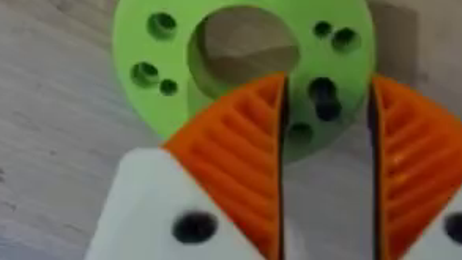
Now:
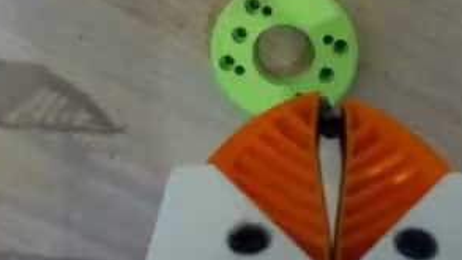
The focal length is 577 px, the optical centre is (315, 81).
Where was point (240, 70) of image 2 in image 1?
[169, 86]
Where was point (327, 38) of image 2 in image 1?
[320, 27]
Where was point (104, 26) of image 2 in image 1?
out of view
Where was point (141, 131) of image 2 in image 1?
[25, 177]
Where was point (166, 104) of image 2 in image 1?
[59, 136]
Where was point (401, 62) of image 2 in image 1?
[449, 57]
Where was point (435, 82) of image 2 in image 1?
out of view
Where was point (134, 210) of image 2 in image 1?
out of view
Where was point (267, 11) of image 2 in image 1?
out of view
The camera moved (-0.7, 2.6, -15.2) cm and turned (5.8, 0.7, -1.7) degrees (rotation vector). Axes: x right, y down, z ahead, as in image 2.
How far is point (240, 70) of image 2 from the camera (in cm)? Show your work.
Match in image 1: (169, 86)
Lens distortion: small
With the camera's turn undone = (169, 86) rotated by (-5.8, -0.7, 1.7) degrees = (160, 140)
Shift in x = 160 - 240 = -80 px
Pixels from centre = 160 - 315 = -155 px
Depth = (focal length · move right - pixels from centre · move ahead) / shift = (577 · (-0.7) - (-155) · (-15.2)) / (-80) = (-403.9 - 2356) / (-80) = -2759.9 / (-80) = 34.5 cm
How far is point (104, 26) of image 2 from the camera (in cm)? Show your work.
Match in image 1: out of view, so can't triangulate
Depth by eye ≈ 35.8 cm
